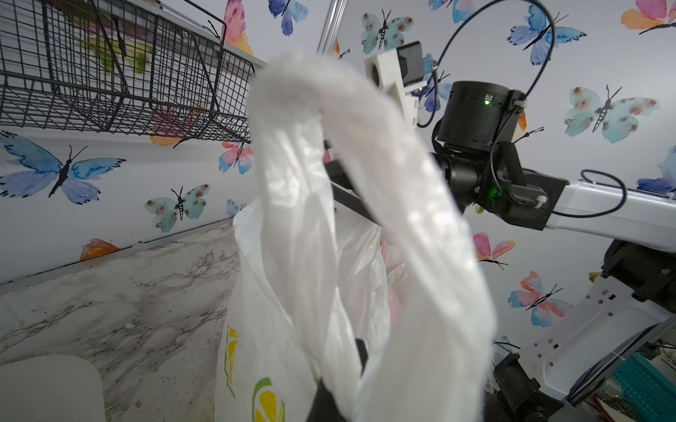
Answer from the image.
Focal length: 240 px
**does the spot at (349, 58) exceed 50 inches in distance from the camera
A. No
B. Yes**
A

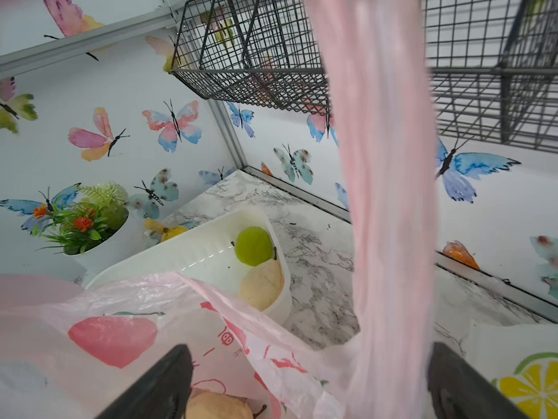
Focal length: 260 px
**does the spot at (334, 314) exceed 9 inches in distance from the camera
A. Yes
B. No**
A

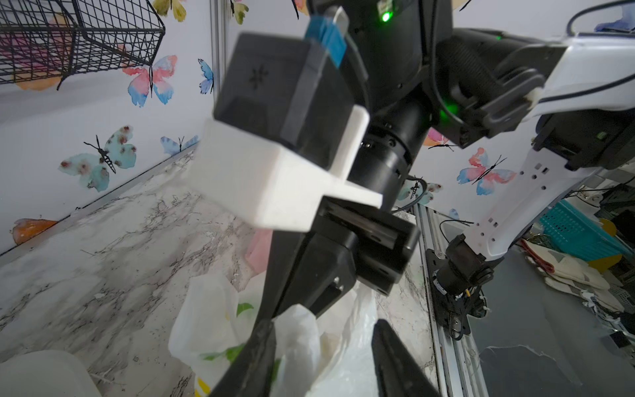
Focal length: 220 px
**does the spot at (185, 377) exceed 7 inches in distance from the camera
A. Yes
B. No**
A

